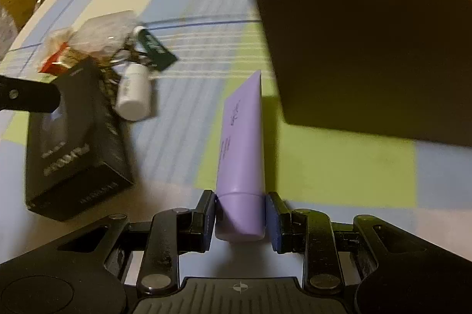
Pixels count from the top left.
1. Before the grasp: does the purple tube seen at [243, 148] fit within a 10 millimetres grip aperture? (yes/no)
No
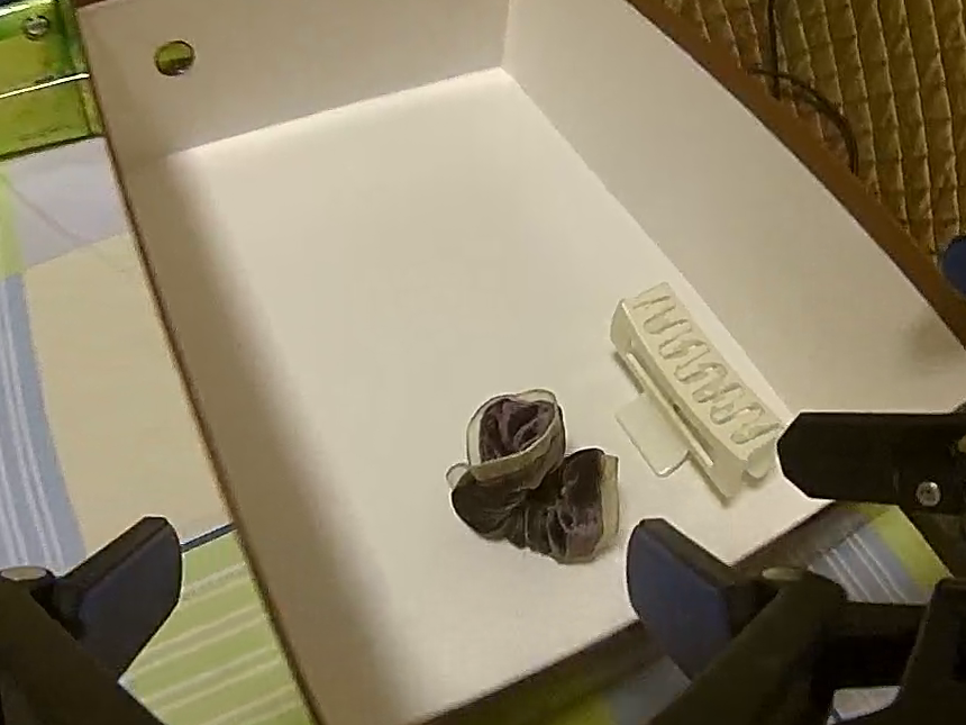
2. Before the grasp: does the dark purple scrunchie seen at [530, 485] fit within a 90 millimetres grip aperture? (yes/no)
Yes
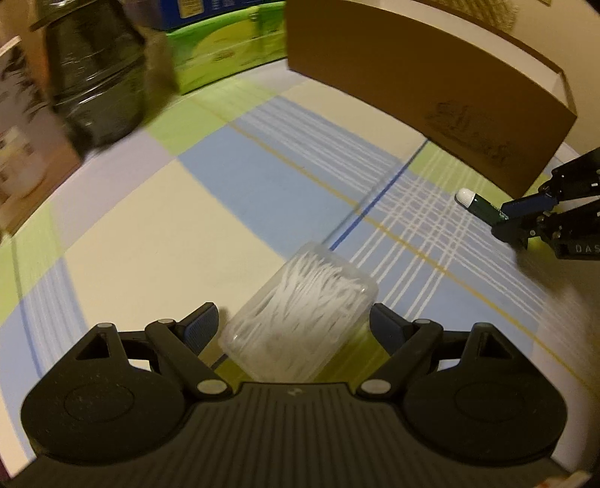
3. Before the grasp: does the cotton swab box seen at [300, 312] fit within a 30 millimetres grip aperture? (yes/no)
No
